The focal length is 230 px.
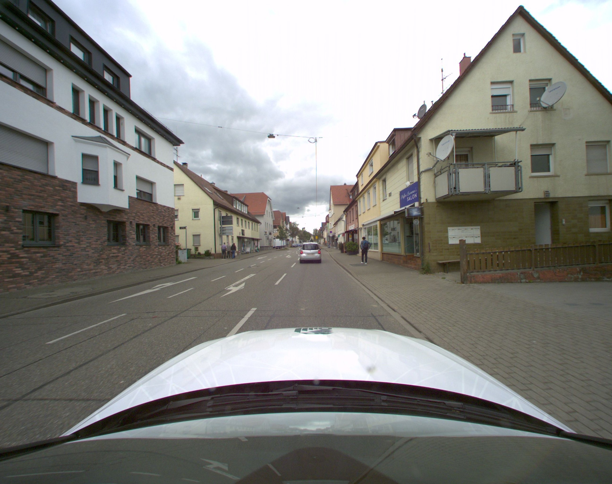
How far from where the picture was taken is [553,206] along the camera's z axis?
9.76 m

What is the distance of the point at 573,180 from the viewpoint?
9.57m

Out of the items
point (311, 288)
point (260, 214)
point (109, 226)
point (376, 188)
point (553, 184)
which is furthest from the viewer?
point (260, 214)

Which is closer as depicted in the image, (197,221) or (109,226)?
(109,226)

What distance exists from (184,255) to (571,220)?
23035 millimetres

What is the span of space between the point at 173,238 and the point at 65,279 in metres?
7.71

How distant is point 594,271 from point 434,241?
181 inches

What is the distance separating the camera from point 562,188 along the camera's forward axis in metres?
9.52

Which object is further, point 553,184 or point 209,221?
point 209,221

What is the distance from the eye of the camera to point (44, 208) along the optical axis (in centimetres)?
870

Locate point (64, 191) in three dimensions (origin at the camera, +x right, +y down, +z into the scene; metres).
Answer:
(-10.08, -2.00, 9.38)

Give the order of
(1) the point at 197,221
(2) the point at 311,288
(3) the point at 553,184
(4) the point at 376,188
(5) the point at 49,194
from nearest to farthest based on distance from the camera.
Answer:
(2) the point at 311,288 → (5) the point at 49,194 → (3) the point at 553,184 → (4) the point at 376,188 → (1) the point at 197,221

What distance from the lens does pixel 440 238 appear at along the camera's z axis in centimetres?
959

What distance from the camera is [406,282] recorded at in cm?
796

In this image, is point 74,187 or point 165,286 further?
point 74,187

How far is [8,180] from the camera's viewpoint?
7684 mm

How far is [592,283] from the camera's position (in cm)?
672

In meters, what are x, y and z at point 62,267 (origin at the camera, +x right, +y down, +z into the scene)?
(-10.03, 1.08, 9.27)

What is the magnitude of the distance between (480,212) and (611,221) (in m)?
5.49

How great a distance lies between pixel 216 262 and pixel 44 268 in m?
11.9

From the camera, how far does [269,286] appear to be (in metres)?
8.08

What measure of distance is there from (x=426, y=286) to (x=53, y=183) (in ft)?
47.2

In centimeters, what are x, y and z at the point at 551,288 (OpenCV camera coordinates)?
(658, 128, 625)
